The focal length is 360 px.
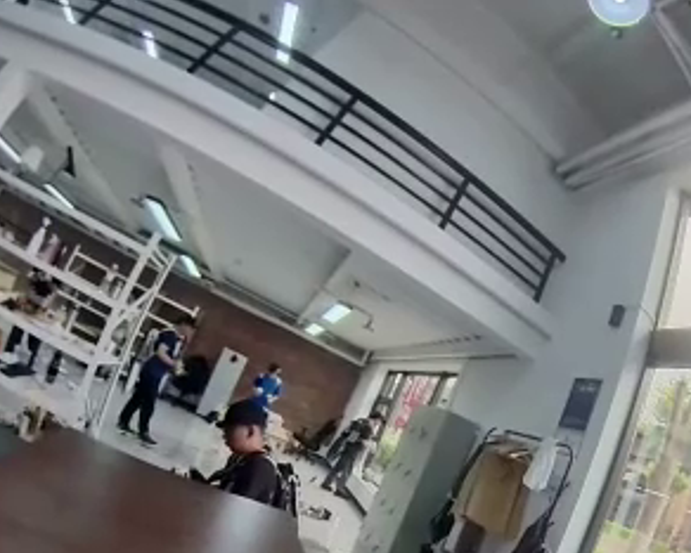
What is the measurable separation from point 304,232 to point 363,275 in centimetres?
79.7

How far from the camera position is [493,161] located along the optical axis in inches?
147.45

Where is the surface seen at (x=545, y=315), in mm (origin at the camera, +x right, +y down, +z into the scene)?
(1874, 292, 3055)

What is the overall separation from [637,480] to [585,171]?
3.490 meters

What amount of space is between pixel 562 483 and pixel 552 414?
785 millimetres

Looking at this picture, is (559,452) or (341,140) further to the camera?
(341,140)

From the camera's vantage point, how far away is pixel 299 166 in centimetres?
291.7

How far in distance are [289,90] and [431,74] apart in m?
1.514

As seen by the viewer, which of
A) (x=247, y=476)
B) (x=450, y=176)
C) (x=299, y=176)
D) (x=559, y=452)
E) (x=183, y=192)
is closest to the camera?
(x=247, y=476)

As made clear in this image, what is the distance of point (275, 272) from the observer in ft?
18.232

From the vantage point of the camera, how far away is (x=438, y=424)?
10.522 ft

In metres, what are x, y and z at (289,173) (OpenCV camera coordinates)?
(-0.430, -0.783, 2.910)

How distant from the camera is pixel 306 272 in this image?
16.258 ft

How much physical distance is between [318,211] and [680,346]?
299.5 cm

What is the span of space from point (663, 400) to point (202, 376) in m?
6.640

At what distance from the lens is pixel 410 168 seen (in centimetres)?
343.3

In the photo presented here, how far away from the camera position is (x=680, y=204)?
266.0 cm

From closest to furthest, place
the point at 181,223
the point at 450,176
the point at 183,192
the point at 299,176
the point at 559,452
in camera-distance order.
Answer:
the point at 559,452 → the point at 299,176 → the point at 450,176 → the point at 183,192 → the point at 181,223

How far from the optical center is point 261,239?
185.42 inches

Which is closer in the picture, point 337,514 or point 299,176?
point 299,176

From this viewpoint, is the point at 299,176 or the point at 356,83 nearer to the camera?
the point at 299,176

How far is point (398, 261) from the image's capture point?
2.949 meters

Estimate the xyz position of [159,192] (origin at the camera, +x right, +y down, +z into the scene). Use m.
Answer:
(-2.381, -1.143, 4.812)
